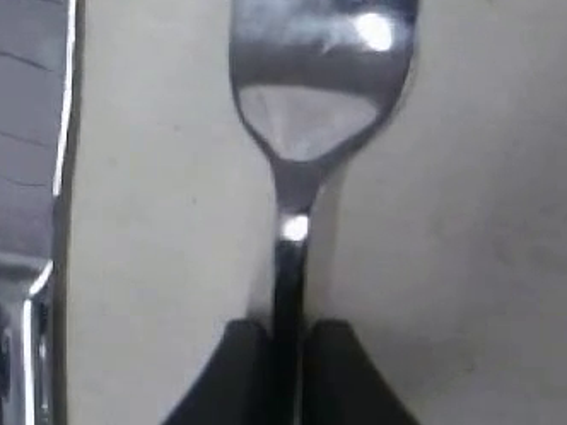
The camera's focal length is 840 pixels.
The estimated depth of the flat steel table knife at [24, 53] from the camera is 0.12 m.
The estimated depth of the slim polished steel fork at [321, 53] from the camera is 0.11 m.
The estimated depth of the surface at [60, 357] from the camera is 0.14 m.
